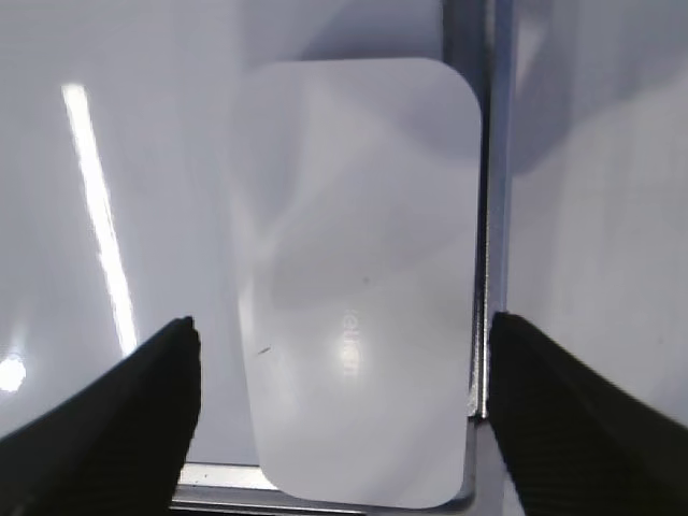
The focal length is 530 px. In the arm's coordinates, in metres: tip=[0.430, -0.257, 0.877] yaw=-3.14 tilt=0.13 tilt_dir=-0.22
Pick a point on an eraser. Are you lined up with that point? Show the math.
Eraser: pixel (355, 259)
Where the gripper would land: (349, 302)
Gap right in the image ~ 0.001 m
Gap up in the image ~ 0.012 m
Image right, in the arm's axes = (cos(yaw), sin(yaw)) = (cos(-3.14), sin(-3.14)) = (-1.000, -0.002)
Image up, in the arm's axes = (-sin(yaw), cos(yaw)) = (0.002, -1.000)
Move = gap right * image right + gap up * image up = 0.001 * (-1.000, -0.002) + 0.012 * (0.002, -1.000) = (-0.001, -0.012) m
Target = tip + move = (0.430, -0.257) + (-0.001, -0.012) = (0.429, -0.269) m
Distance to move = sqrt((-0.001)**2 + (-0.012)**2) = 0.012 m
Lined up (within 0.02 m)? 0.012 < 0.02, so yes
